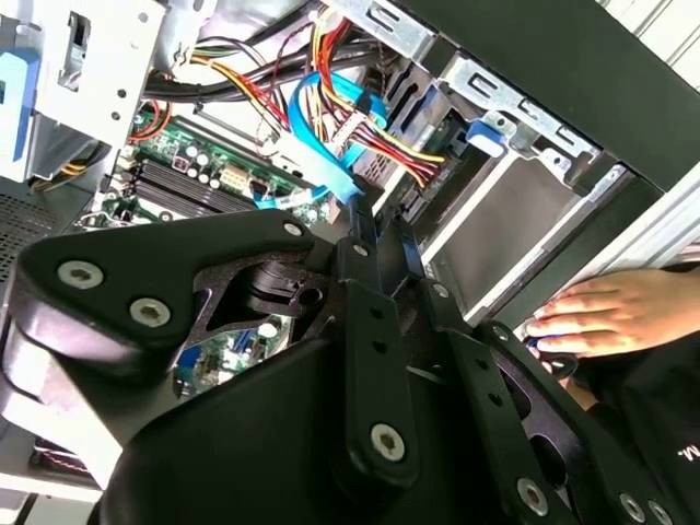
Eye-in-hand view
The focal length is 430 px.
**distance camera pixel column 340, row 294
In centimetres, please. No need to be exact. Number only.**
10

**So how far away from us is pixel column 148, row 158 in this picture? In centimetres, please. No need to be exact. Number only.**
33

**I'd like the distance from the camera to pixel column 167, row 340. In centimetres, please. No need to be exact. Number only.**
7

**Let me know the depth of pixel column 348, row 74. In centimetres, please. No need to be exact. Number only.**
31

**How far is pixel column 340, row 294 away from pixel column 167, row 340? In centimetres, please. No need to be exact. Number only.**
4

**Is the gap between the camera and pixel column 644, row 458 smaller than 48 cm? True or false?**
False

